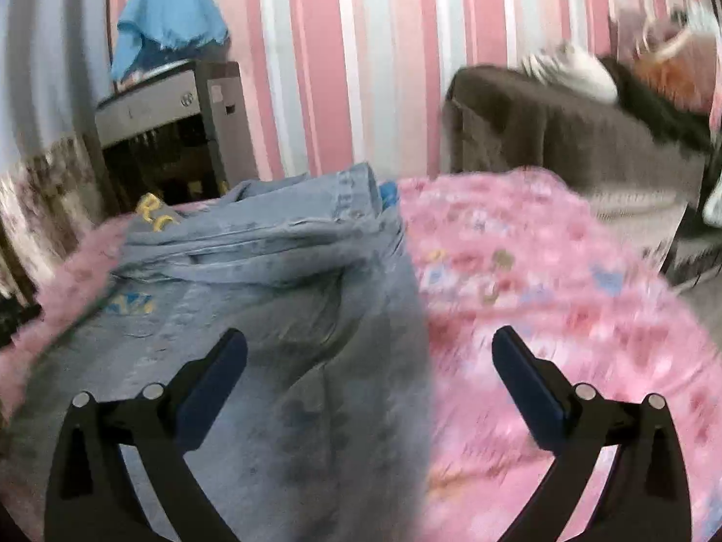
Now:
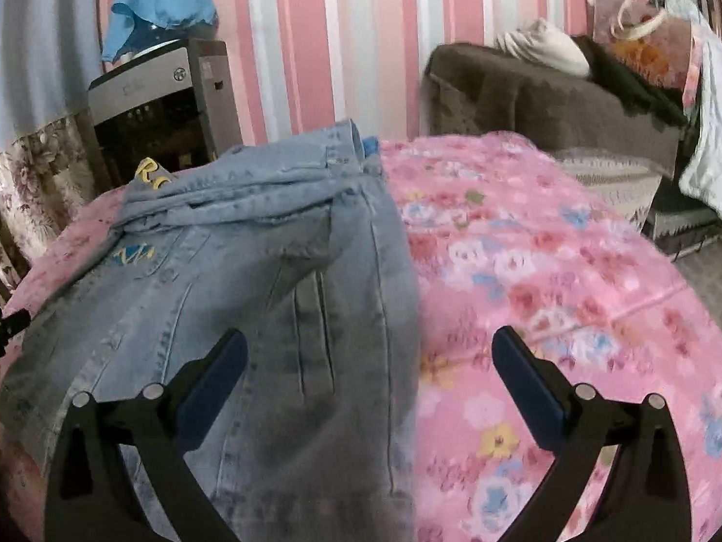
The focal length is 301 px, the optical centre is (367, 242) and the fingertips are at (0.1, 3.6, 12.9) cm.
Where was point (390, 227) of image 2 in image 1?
[407, 302]
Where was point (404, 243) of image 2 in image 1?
[422, 323]
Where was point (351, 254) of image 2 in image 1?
[361, 340]
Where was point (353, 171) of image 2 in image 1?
[369, 228]
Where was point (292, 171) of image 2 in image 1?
[301, 225]
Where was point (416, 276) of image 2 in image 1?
[433, 373]
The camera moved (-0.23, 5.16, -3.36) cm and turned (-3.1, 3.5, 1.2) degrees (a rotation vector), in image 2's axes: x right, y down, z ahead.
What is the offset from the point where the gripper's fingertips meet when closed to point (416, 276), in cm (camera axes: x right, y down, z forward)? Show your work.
Match in image 1: (433, 373)
Lens distortion: too large to triangulate
Depth by eye ~ 22.6 cm
Right of the camera = (x - centre x) * depth / focal length = (416 - 367) * 22.6 / 301 = 3.7 cm
Down from the camera = (y - centre y) * depth / focal length = (276 - 242) * 22.6 / 301 = 2.6 cm
Offset = (right, down, depth) - fingertips = (3.7, 2.6, 22.6) - (0.1, 3.6, 12.9) = (3.6, -1.0, 9.7) cm
If I closed now, would that point be between the fingertips? no
